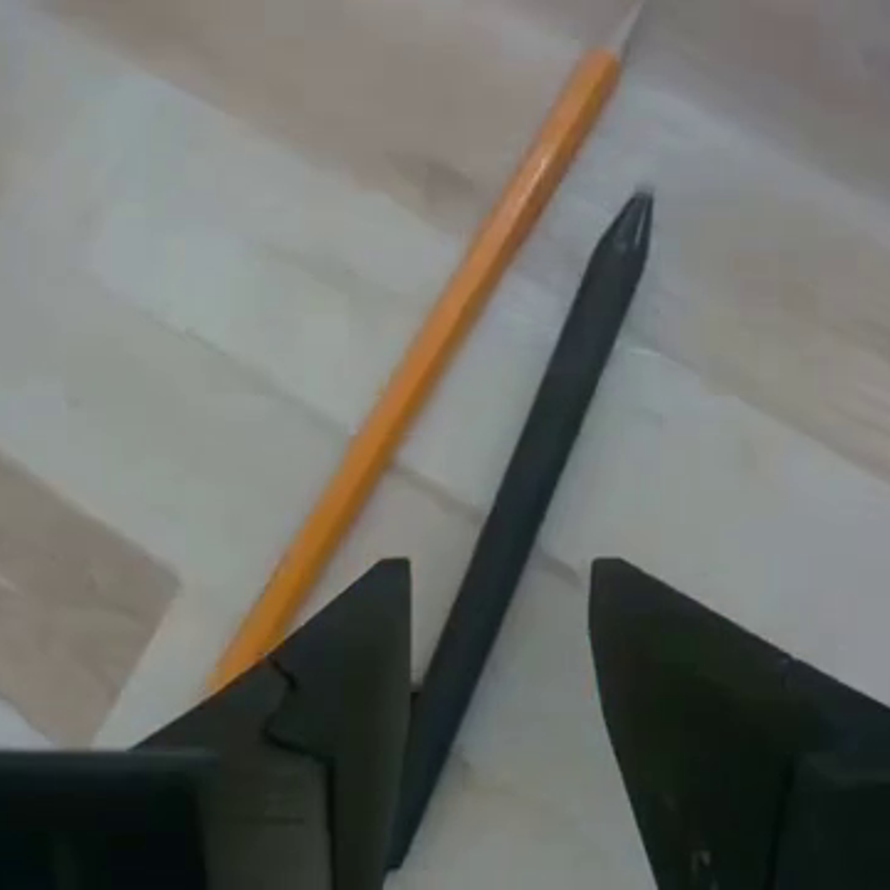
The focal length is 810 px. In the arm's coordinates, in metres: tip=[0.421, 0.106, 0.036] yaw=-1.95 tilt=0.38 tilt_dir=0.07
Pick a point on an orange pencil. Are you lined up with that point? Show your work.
Orange pencil: at (436, 347)
Spot straight below the gripper: (522, 543)
Offset right in the image ≈ -0.017 m
Offset up in the image ≈ 0.036 m
Image right, in the arm's axes = (cos(yaw), sin(yaw)) = (cos(-1.95), sin(-1.95)) = (-0.370, -0.929)
Image up, in the arm's axes = (-sin(yaw), cos(yaw)) = (0.929, -0.370)
Move = offset right × image right + offset up × image up = -0.017 × (-0.370, -0.929) + 0.036 × (0.929, -0.370) = (0.040, 0.002) m
Goal = tip + move = (0.421, 0.106) + (0.040, 0.002) = (0.461, 0.108) m
Distance to move = √(0.040² + 0.002²) = 0.040 m
Lined up (within 0.02 m)? 0.040 ≥ 0.02, so no
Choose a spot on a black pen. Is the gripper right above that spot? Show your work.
Black pen: at (527, 495)
Spot straight below the gripper: (522, 543)
Offset right in the image ≈ 0.001 m
Offset up in the image ≈ 0.009 m
Image right, in the arm's axes = (cos(yaw), sin(yaw)) = (cos(-1.95), sin(-1.95)) = (-0.370, -0.929)
Image up, in the arm's axes = (-sin(yaw), cos(yaw)) = (0.929, -0.370)
Move = offset right × image right + offset up × image up = 0.001 × (-0.370, -0.929) + 0.009 × (0.929, -0.370) = (0.008, -0.004) m
Goal = tip + move = (0.421, 0.106) + (0.008, -0.004) = (0.429, 0.102) m
Distance to move = √(0.008² + (-0.004)²) = 0.009 m
Lined up (within 0.02 m)? 0.009 < 0.02, so yes
